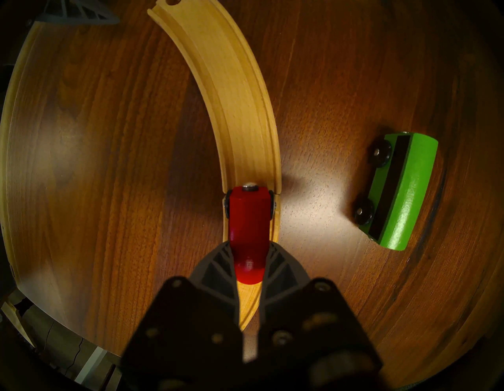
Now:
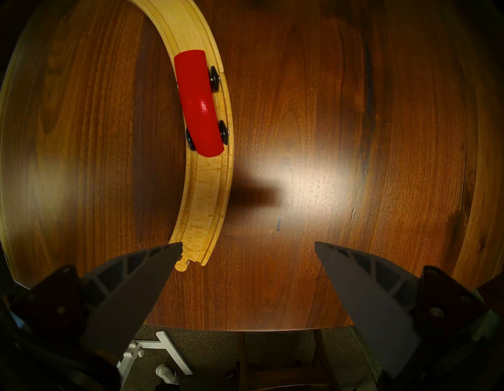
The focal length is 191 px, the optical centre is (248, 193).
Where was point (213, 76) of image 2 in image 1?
[272, 206]
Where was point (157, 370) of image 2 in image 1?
hidden
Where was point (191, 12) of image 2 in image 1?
[256, 97]
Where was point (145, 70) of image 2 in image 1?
[186, 156]
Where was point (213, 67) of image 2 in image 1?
[271, 192]
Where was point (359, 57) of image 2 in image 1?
[433, 187]
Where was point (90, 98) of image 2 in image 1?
[113, 168]
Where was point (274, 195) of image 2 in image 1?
hidden
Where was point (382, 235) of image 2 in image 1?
[384, 346]
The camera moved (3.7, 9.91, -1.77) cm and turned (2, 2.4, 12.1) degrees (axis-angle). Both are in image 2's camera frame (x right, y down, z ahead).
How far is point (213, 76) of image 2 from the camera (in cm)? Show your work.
Same point in image 1: (272, 206)
Lens distortion: too large to triangulate
Depth by eye ≈ 13.6 cm
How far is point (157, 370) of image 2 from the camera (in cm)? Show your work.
Same point in image 1: hidden, so can't triangulate
Depth by eye ≈ 106.4 cm
